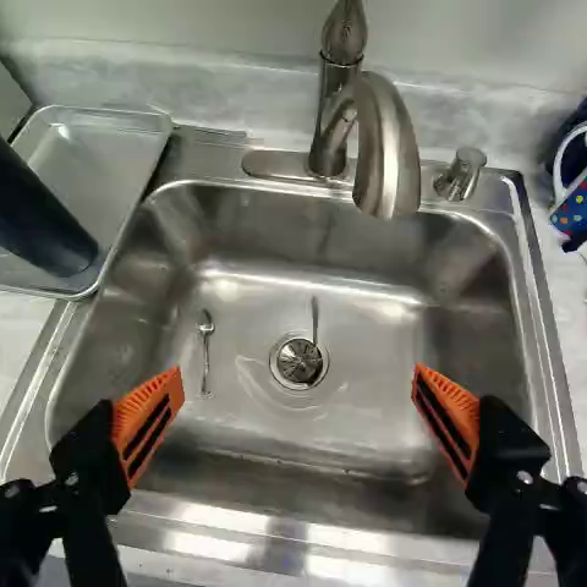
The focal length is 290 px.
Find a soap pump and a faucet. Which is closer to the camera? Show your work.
Soap pump: pixel (460, 175), depth ≈ 41.0 cm
Faucet: pixel (383, 146), depth ≈ 20.7 cm
Comparison: 20.7 < 41.0
Closer: faucet
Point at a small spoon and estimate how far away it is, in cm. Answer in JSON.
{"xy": [206, 347], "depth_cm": 56.3}
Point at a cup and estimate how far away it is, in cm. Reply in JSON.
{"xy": [9, 201], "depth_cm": 26.8}
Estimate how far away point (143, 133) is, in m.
0.478
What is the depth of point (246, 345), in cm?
57.4
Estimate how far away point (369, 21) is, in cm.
36.4
